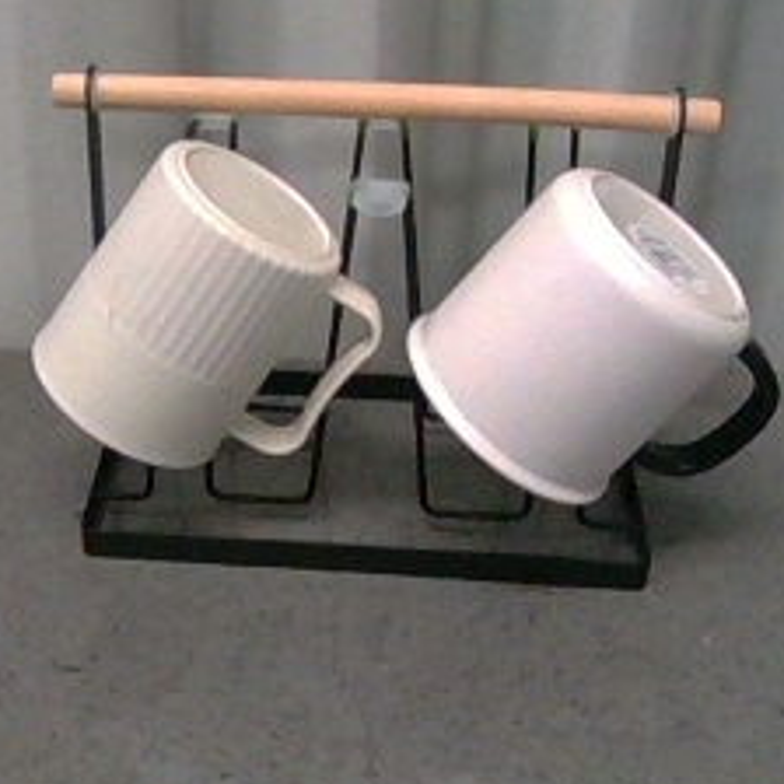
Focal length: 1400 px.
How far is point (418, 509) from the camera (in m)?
0.580
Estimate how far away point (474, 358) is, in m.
0.487
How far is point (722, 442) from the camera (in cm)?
51.7
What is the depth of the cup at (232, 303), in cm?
51.2
